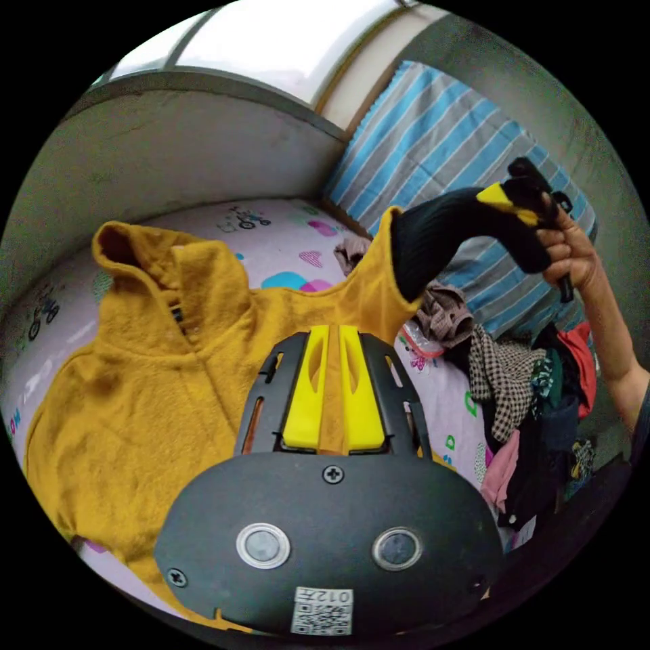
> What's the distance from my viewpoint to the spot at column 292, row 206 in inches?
33.4 inches
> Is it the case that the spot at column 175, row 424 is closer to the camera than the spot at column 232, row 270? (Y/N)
Y
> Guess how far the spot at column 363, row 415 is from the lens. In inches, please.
2.8 inches
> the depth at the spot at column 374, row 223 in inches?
34.1 inches
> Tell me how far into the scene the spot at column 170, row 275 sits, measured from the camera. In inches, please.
12.4 inches
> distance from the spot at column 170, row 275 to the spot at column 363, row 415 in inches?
17.8 inches
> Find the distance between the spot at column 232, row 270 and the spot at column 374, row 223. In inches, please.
32.0 inches
